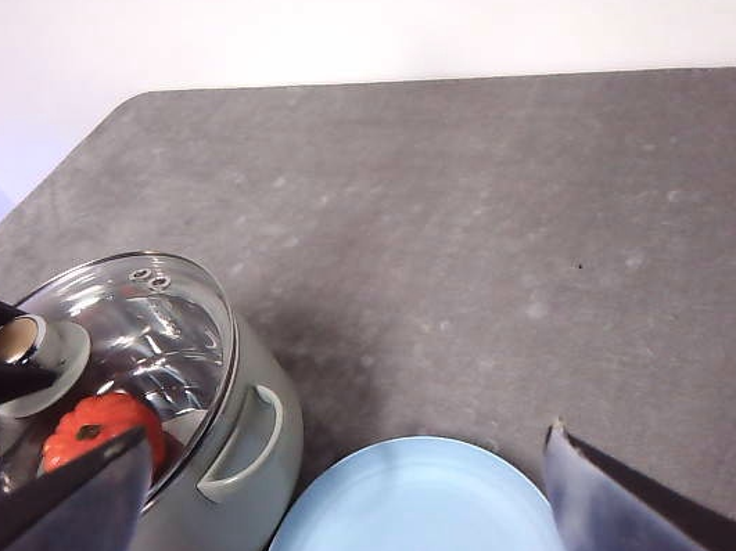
Which of right or left would make the claim 'the pumpkin seen at (99, 427) isn't on the gripper's ___' a lie, judging by the camera view?
[A] right
[B] left
B
If the steamer seen at (240, 463) stays put and the pumpkin seen at (99, 427) is nudged so they separate, which way is the pumpkin seen at (99, 427) nudged, right or left, as the camera sees it?
[A] left
[B] right
A
